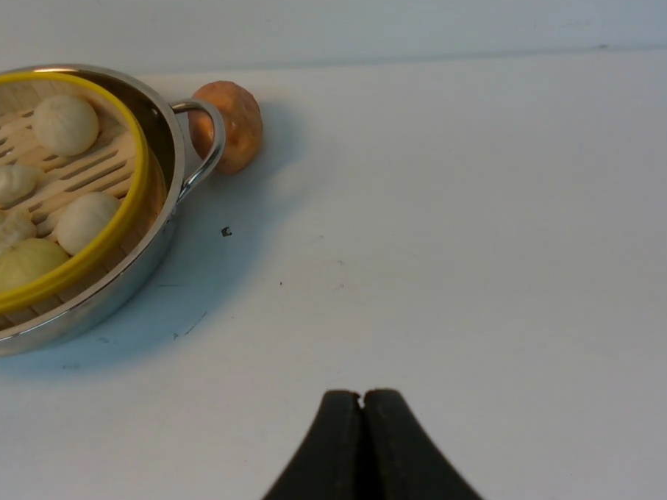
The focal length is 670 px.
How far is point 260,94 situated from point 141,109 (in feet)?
0.432

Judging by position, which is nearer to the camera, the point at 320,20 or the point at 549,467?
the point at 549,467

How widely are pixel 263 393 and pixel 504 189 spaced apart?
9.93 inches

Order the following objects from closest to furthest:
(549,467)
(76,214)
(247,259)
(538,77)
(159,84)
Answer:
(549,467) < (76,214) < (247,259) < (538,77) < (159,84)

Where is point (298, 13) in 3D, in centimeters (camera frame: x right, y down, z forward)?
(-3.2, -21.6, 61.9)

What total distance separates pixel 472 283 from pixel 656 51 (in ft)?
1.005

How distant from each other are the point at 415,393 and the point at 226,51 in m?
0.394

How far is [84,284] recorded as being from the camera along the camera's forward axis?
46.7 cm

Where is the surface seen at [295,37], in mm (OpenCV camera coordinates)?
(-36, -202, 641)

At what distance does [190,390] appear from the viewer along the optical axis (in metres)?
0.471

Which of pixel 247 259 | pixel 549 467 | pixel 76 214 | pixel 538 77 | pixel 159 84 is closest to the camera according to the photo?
pixel 549 467

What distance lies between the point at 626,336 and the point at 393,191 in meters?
0.210

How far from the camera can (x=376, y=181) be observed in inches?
22.17

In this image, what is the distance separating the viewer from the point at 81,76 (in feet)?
1.850

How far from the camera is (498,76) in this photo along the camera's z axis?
62.0 cm

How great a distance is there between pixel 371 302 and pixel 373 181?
11.8 centimetres

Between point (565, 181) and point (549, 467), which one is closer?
point (549, 467)

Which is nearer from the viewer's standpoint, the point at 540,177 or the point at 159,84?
the point at 540,177

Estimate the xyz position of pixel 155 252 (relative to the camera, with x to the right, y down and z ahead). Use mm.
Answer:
(-130, 2, 489)

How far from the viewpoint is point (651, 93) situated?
584mm

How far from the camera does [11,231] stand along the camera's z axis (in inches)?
18.97

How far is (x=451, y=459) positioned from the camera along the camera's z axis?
1.385 feet

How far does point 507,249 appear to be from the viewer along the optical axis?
0.508 metres
